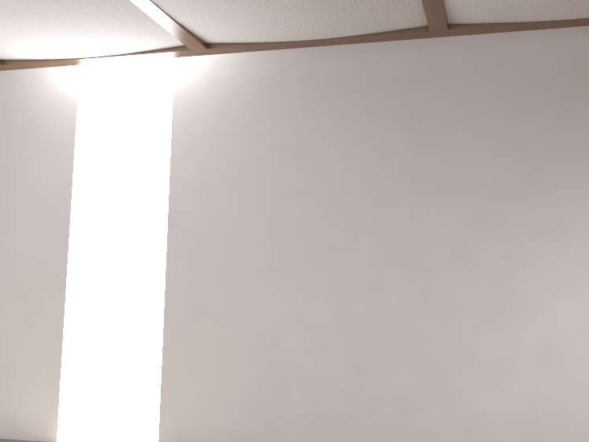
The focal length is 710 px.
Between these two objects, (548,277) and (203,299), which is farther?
(203,299)

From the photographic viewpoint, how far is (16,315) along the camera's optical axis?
4754 mm

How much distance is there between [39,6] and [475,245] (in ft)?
8.61

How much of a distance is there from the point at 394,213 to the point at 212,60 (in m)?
1.56

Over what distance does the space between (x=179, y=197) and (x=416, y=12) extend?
1.90 metres

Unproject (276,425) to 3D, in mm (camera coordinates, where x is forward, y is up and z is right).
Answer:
(4190, -1198, -103)

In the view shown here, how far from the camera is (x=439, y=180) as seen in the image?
13.4 ft

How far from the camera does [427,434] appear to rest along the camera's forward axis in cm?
395

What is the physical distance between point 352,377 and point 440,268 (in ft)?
2.66

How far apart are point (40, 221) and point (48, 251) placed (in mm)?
218

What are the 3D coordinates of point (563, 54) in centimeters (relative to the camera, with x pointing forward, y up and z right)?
(395, 95, 154)

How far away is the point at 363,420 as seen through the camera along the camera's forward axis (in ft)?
13.3

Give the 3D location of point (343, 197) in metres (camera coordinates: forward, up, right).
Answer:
(4.23, 0.14, 0.29)

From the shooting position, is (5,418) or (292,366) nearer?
(292,366)

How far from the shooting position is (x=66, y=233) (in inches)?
186

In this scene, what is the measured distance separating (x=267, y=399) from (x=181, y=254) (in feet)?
3.41

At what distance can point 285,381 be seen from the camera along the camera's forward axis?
13.8 ft

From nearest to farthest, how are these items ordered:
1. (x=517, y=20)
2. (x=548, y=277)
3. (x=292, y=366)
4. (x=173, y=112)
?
(x=517, y=20) < (x=548, y=277) < (x=292, y=366) < (x=173, y=112)

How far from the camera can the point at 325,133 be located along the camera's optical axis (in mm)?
4298

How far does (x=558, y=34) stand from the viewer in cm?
397

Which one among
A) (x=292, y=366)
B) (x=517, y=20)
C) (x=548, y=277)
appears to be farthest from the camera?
(x=292, y=366)

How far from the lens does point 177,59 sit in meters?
4.63

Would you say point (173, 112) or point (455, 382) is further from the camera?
point (173, 112)
